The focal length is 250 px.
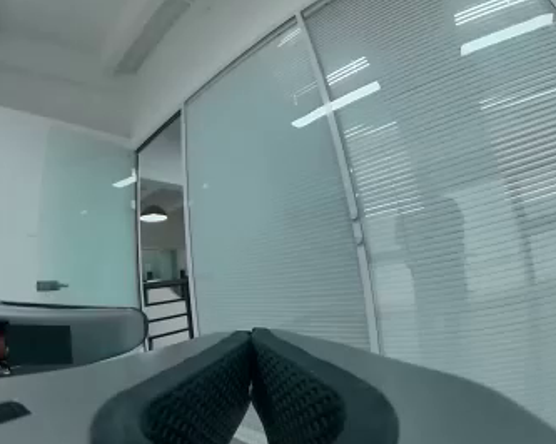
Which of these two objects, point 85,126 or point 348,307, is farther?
point 85,126

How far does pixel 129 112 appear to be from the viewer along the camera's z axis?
93.58 inches

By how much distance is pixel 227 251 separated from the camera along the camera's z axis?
145.2 cm

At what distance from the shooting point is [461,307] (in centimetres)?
80.0

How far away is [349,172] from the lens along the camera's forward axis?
41.79 inches

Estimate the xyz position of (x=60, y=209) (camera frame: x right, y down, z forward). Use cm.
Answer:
(-184.3, -8.5, 171.3)

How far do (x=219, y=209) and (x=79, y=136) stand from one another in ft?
5.67

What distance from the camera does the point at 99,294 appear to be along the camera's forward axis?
6.171ft

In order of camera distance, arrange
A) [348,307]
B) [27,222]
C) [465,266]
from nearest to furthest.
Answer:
[465,266] < [348,307] < [27,222]

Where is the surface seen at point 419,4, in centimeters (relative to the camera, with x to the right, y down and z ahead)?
(67.6, -98.1, 85.2)

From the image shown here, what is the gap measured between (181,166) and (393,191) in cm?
164.3

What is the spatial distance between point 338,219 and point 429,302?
1.622 ft

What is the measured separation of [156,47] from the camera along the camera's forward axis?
2.26 metres

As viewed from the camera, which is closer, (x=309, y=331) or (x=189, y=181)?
(x=309, y=331)

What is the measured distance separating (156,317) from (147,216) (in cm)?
98.6

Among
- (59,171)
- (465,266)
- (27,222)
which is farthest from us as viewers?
(59,171)

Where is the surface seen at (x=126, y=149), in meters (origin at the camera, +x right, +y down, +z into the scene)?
(-1.580, -0.751, 2.293)

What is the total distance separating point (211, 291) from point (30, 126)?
2.14 m

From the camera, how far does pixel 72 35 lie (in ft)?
5.72

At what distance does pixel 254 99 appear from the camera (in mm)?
1392

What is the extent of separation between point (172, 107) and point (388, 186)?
6.058ft

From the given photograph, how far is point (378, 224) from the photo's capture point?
993mm

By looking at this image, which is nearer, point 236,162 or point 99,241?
point 236,162
